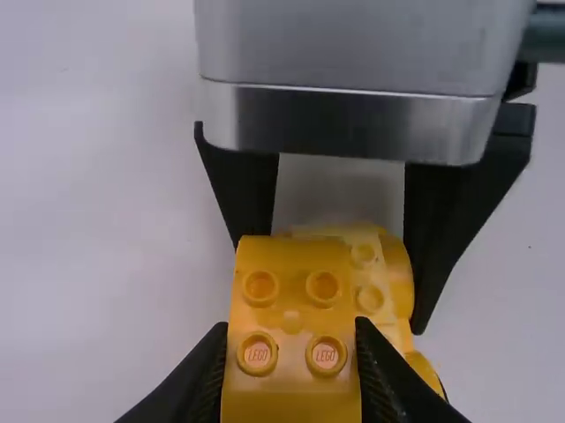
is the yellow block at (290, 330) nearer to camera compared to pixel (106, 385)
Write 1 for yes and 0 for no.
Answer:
1
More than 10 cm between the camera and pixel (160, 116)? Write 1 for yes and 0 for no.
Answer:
1
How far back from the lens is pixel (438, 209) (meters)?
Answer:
Approximately 0.116 m.
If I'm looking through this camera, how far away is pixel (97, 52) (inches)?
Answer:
That's 9.5 in.
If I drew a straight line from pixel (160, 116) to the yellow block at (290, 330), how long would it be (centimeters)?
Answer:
Just about 17.4 cm.
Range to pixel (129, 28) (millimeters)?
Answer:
About 254 mm from the camera.
